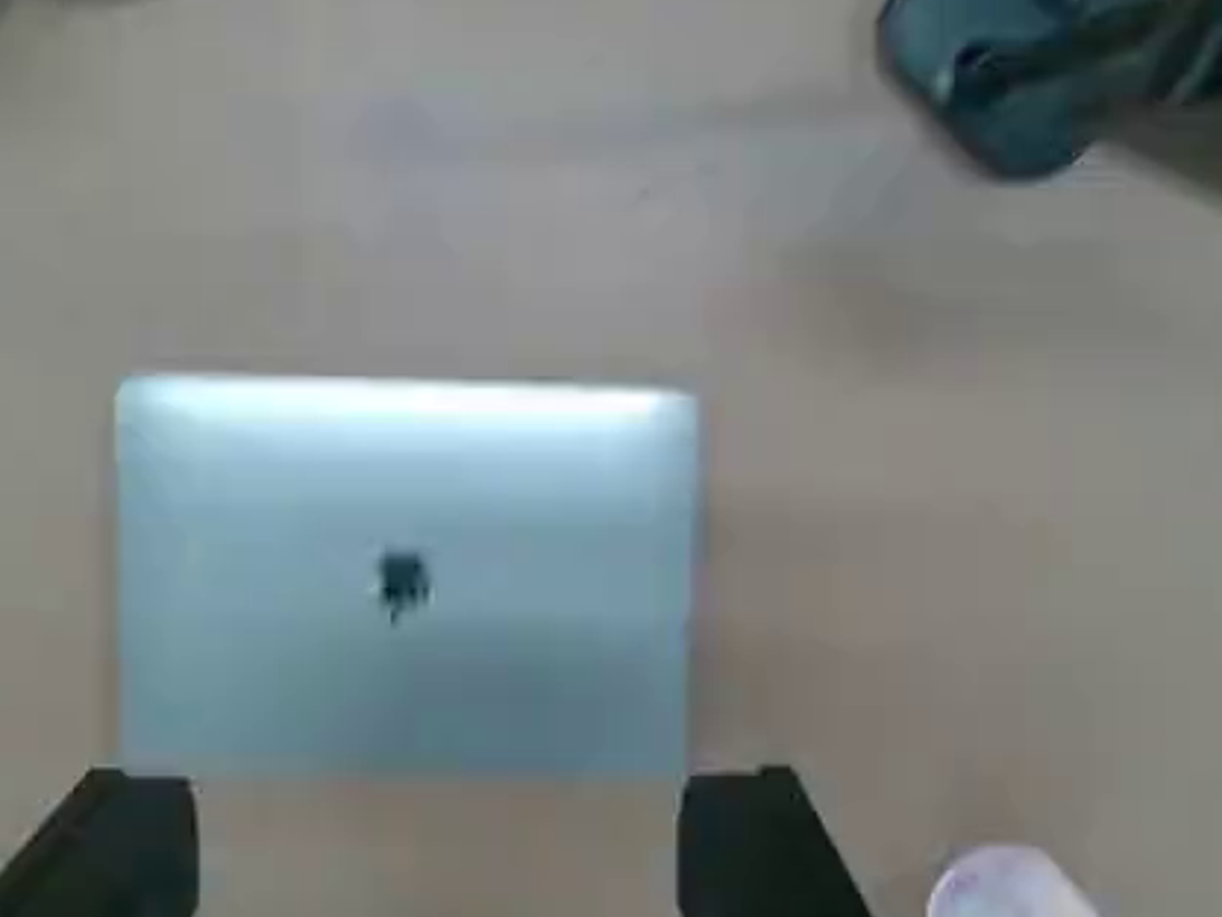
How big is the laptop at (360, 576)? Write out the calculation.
Actual size ≈ 30.8 cm
Edges: (117, 575), (693, 578)
Size in the image = √((693 − 117)² + (578 − 575)²) = 576 px
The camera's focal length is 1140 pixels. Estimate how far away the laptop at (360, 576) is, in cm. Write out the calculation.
Distance = focal length × actual size ÷ size in the image = 1140 × 30.8 ÷ 576 = 61.0 cm
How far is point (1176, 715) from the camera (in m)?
0.626
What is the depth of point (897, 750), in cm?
62.8
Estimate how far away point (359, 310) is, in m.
0.595
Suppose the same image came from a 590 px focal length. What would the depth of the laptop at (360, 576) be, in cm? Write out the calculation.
Distance = focal length × actual size ÷ size in the image = 590 × 30.8 ÷ 576 = 31.5 cm
